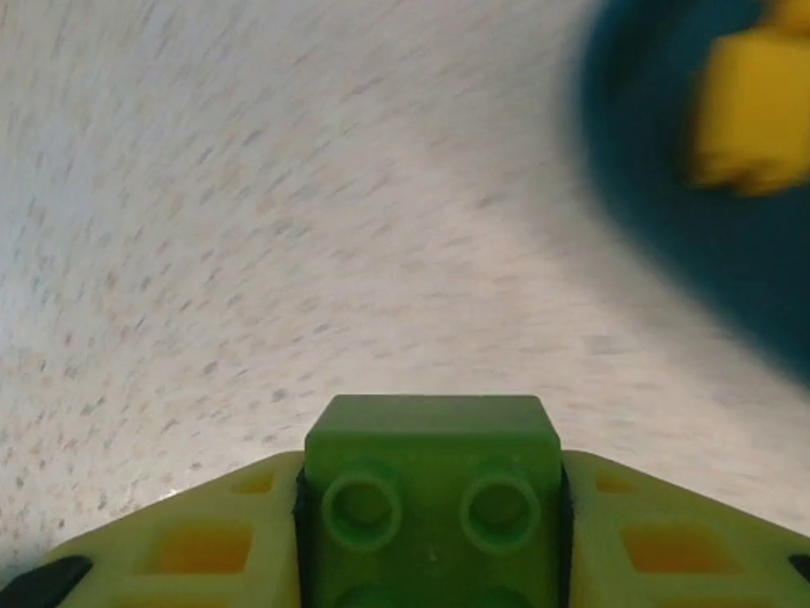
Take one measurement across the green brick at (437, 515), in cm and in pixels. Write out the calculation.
Real size: about 3.0 cm
Opposite edges: (310, 515), (558, 515)
Size in pixels = 558 - 310 = 248 px
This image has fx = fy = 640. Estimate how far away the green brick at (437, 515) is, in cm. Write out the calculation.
Depth = focal length * real size / size in pixels = 640 * 3.0 / 248 = 7.7 cm
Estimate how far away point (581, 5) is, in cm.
23.7
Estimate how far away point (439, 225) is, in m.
0.23
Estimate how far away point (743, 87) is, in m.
0.19
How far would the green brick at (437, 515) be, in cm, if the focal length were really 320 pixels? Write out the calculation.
Depth = focal length * real size / size in pixels = 320 * 3.0 / 248 = 3.9 cm
